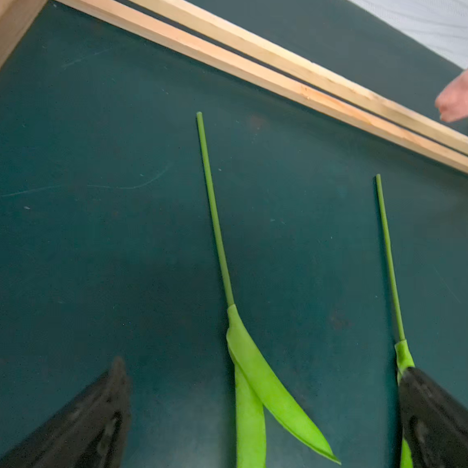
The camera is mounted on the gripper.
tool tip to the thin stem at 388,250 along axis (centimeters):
16.9
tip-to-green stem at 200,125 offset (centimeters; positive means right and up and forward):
[-5.7, 5.4, 18.9]
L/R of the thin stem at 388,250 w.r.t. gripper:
right
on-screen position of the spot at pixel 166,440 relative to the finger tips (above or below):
below
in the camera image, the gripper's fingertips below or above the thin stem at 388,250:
below
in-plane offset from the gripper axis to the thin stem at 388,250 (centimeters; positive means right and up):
[12.1, -5.3]
